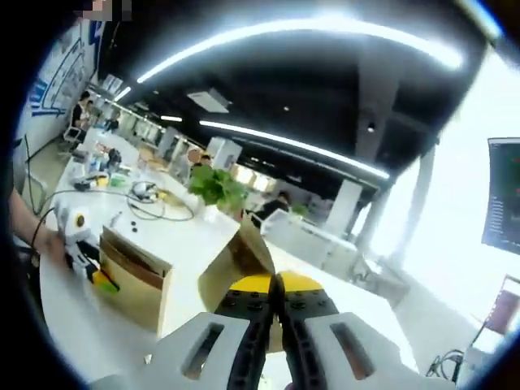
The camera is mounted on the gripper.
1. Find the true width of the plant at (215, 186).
20.8 centimeters.
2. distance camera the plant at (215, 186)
89.3 centimeters.
